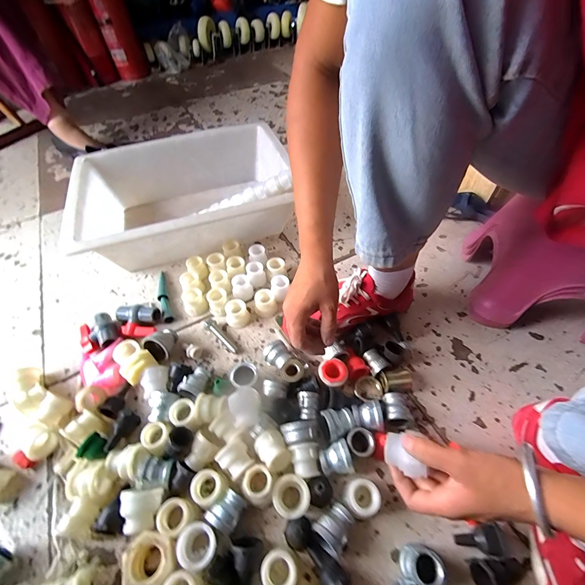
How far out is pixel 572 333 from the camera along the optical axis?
52.3 cm

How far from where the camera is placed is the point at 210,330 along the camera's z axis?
1.780ft

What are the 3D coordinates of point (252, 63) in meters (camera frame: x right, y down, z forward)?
(-0.196, -1.127, 1.480)

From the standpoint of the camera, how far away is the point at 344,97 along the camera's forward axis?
0.26 m

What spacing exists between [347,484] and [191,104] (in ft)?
4.27

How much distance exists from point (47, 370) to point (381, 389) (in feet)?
1.79

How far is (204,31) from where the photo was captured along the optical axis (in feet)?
4.39

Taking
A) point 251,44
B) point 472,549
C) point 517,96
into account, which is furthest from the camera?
point 251,44

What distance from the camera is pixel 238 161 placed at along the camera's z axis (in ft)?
2.59

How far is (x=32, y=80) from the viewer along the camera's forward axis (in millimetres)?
697

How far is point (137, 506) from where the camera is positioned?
353 mm

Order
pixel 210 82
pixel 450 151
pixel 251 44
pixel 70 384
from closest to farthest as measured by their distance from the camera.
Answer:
1. pixel 450 151
2. pixel 70 384
3. pixel 210 82
4. pixel 251 44

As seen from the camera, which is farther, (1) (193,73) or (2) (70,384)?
(1) (193,73)

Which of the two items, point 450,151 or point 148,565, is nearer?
point 450,151

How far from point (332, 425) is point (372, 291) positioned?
205 millimetres

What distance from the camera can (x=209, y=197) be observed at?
789mm

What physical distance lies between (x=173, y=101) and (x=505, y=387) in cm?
136.2

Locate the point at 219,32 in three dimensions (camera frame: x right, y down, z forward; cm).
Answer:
(-33.6, -119.6, 138.1)

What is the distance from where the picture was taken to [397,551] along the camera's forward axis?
35.4 cm

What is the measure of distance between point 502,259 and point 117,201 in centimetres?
82.5

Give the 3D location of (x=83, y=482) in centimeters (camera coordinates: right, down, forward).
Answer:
(-26.1, 23.6, 37.6)

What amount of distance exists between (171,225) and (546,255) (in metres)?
0.59

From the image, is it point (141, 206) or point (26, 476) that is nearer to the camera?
point (26, 476)
